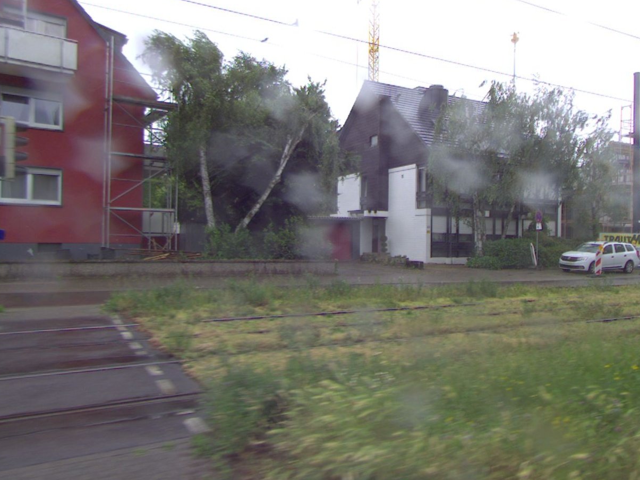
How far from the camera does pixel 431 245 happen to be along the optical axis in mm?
30879

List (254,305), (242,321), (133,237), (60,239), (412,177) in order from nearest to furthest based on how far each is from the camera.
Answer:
1. (242,321)
2. (254,305)
3. (60,239)
4. (133,237)
5. (412,177)

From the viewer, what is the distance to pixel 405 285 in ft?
42.1

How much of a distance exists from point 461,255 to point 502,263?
17.2 feet

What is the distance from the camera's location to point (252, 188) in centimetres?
2460

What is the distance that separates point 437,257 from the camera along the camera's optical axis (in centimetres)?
3087

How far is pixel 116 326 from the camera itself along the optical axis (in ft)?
34.3

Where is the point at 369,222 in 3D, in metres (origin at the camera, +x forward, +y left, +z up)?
(36.35, -3.52, 1.21)

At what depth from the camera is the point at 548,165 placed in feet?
88.9

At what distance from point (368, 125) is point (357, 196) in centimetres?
477

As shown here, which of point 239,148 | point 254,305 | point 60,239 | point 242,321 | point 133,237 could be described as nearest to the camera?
point 242,321

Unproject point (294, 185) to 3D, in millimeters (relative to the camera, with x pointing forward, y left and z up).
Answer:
(22066, 1055, 2230)

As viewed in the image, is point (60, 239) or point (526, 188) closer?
point (60, 239)

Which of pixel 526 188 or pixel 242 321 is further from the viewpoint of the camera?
pixel 526 188

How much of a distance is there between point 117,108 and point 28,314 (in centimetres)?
1335

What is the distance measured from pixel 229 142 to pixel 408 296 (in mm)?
12290

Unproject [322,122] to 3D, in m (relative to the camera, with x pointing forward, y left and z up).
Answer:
(22.02, -0.14, 4.77)

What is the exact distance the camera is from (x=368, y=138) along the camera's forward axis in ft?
115

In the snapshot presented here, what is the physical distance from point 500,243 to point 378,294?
642 inches

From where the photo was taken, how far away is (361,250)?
30.4m

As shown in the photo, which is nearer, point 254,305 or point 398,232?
point 254,305

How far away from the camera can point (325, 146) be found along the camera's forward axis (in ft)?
64.9

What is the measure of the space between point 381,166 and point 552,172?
10.9 meters
